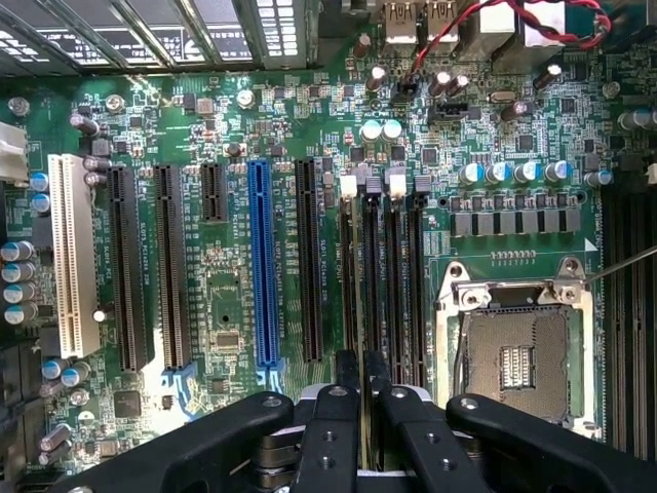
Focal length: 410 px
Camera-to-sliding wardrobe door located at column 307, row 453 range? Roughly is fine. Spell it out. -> Sliding wardrobe door not visible
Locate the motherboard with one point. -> column 237, row 309
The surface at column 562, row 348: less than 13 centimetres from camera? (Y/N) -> N
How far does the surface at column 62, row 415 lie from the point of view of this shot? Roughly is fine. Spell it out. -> Nineteen centimetres
